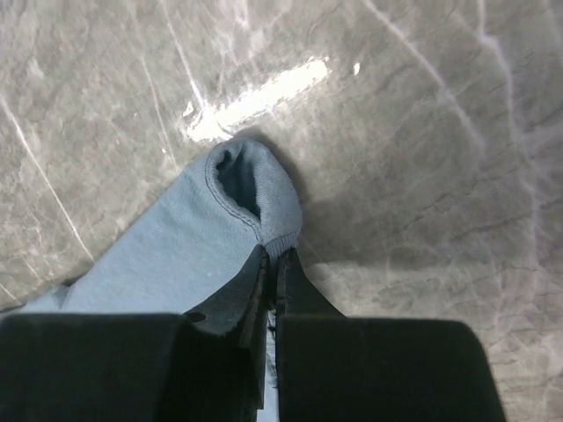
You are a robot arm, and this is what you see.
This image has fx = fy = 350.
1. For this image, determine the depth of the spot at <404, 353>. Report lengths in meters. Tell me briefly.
I'd estimate 0.032 meters.
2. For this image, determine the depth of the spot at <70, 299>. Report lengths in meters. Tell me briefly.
I'd estimate 0.238 meters.
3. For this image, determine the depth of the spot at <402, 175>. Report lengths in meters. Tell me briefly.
I'd estimate 0.116 meters.
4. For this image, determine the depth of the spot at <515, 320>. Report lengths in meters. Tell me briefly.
I'd estimate 0.127 meters.
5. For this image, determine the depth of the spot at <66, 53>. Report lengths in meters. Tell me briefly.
I'd estimate 0.141 meters.
